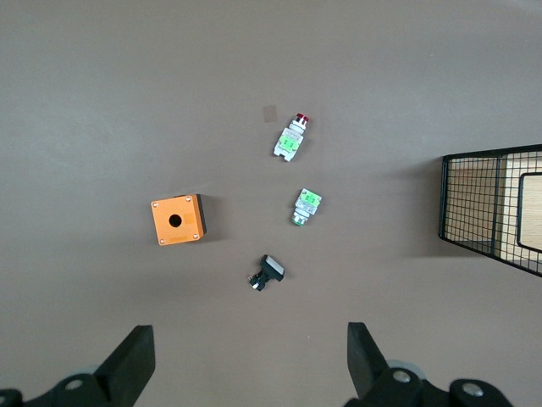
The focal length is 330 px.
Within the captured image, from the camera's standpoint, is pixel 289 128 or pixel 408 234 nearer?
pixel 289 128

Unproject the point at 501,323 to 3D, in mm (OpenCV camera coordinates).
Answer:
(450, 229, 641)

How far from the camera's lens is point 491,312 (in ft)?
2.096

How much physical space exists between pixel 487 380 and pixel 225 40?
32.65 inches

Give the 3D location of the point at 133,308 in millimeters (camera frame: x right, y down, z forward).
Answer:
(-274, 197, 637)

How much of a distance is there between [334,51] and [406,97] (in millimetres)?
155

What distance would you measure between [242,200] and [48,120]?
385 millimetres

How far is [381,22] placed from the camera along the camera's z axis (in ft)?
1.905

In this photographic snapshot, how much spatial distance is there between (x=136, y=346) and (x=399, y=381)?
0.098m

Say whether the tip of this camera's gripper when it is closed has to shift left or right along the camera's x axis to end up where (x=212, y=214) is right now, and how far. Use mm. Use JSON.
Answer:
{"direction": "left", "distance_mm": 104}

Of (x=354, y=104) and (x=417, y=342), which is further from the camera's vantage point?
(x=417, y=342)

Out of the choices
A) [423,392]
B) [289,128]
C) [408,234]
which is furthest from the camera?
[408,234]

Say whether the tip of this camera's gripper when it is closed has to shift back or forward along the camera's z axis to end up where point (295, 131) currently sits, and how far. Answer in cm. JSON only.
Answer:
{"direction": "forward", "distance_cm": 41.5}

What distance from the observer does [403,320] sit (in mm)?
641

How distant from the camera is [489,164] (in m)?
0.491

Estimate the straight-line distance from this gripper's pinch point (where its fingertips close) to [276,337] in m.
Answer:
0.517

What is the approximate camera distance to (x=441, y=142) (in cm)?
60.4

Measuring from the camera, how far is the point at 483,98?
59.6 centimetres

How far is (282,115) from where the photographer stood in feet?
1.964

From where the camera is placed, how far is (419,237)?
62.3 cm

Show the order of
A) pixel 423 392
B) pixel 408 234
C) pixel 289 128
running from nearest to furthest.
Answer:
pixel 423 392 < pixel 289 128 < pixel 408 234

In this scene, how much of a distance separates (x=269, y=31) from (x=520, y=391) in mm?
850

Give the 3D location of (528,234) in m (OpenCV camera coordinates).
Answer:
(0.343, 0.037, 0.439)

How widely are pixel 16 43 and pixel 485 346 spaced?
105.1 cm

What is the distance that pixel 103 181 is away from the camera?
611 millimetres

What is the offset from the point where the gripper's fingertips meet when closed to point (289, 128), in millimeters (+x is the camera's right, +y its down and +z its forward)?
(38, -201, 417)
